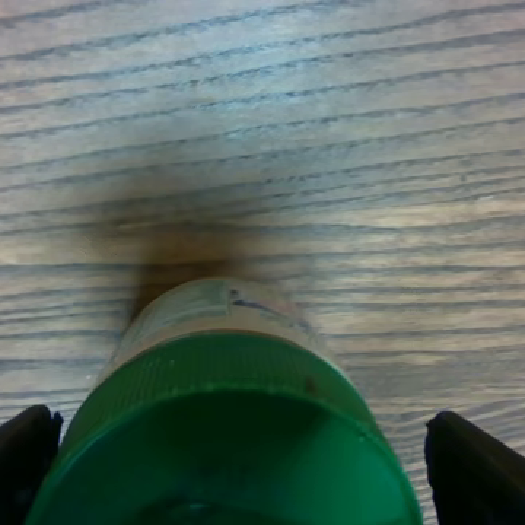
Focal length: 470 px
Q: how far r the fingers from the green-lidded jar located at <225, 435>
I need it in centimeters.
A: 2.8
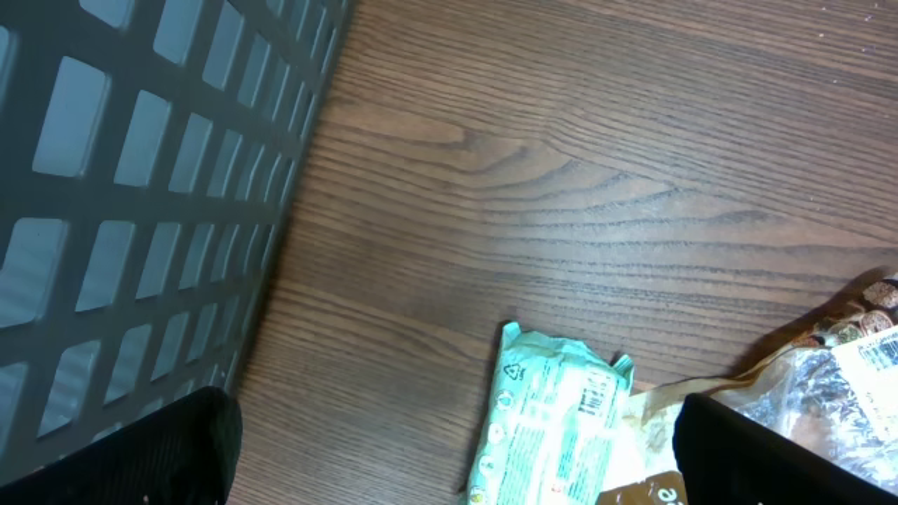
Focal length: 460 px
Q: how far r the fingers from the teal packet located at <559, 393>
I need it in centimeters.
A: 17.9
